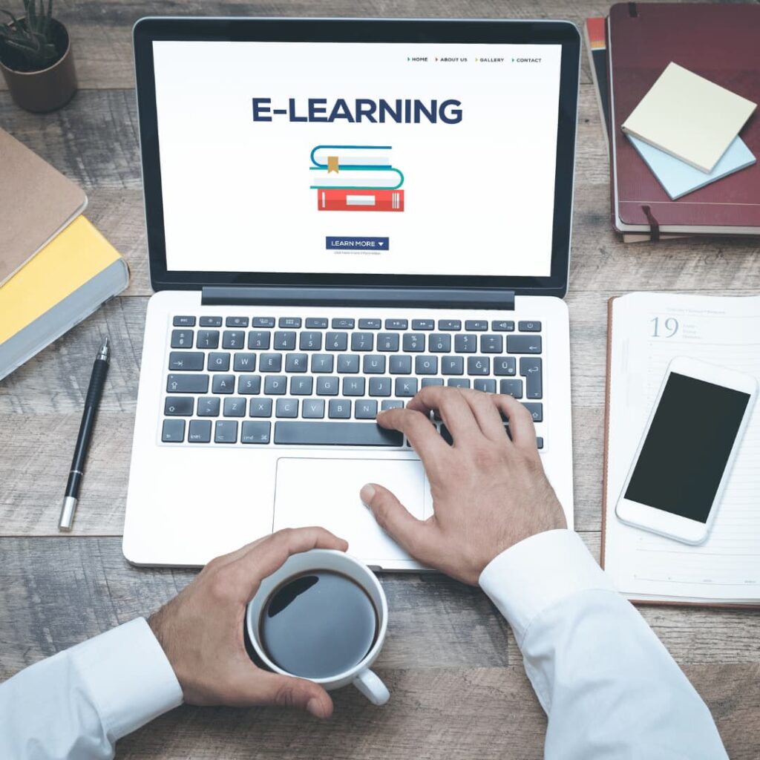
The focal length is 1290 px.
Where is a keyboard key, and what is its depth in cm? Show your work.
Location: (337, 435)
Endpoints: (274, 432), (402, 436)
Size in the image = √((402 - 274)² + (436 - 432)²) = 128 px
Real size ≈ 9.1 cm
Distance from the camera = focal length × real size / size in the image = 1290 × 9.1 / 128 = 91.7 cm
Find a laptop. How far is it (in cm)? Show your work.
Location: (340, 264)
Endpoints: (199, 565), (450, 21)
Size in the image = √((450 - 199)² + (565 - 21)²) = 599 px
Real size ≈ 43.3 cm
Distance from the camera = focal length × real size / size in the image = 1290 × 43.3 / 599 = 93.3 cm
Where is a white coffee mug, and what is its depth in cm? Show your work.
Location: (356, 576)
Endpoints: (285, 561), (388, 698)
Size in the image = √((388 - 285)² + (698 - 561)²) = 171 px
Real size ≈ 11.1 cm
Distance from the camera = focal length × real size / size in the image = 1290 × 11.1 / 171 = 83.7 cm
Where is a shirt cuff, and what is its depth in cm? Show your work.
Location: (539, 577)
Endpoints: (489, 597), (590, 556)
Size in the image = √((590 - 489)² + (597 - 556)²) = 109 px
Real size ≈ 7.2 cm
Distance from the camera = focal length × real size / size in the image = 1290 × 7.2 / 109 = 85.2 cm
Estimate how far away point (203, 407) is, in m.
0.927
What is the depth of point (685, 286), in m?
0.983
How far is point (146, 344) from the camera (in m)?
0.952
